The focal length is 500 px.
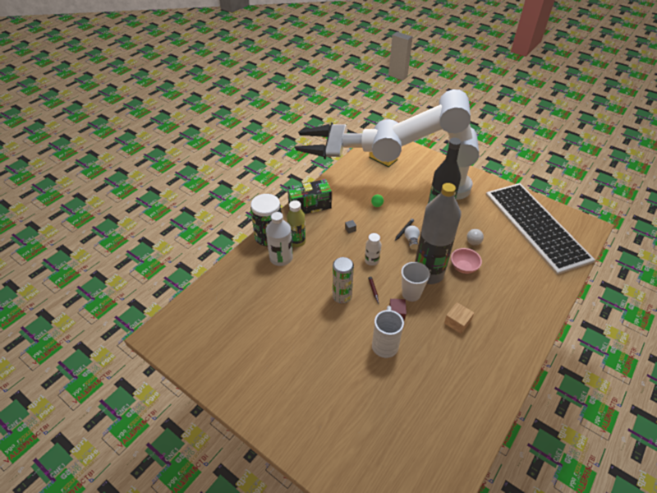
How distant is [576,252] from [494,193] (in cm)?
31.0

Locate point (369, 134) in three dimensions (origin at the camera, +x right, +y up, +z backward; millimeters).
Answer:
(120, 331, -1466)

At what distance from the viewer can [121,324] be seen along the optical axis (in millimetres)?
2039

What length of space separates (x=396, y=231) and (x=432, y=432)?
61.5cm

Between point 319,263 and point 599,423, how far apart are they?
1.20 meters

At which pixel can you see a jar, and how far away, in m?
[263,215], 1.365 m

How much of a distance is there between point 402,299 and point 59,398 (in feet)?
4.45

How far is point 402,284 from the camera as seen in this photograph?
1.30 m

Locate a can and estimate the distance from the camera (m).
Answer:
(342, 279), 1.242 m

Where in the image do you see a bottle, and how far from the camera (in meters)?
(279, 241), 1.334 meters

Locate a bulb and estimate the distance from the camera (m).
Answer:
(412, 236), 1.440 m

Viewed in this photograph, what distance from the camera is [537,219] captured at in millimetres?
1514

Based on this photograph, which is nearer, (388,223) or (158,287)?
(388,223)

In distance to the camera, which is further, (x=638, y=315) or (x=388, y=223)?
(x=638, y=315)

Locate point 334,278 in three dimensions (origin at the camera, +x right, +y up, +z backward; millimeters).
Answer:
(16, -82, -1257)

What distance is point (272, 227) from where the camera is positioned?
1.32 meters

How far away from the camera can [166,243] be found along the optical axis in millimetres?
2346

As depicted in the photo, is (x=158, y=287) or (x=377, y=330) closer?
(x=377, y=330)

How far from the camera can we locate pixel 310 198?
4.953 feet

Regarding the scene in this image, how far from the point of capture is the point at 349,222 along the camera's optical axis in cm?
149.2

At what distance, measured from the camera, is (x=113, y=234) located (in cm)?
238.5
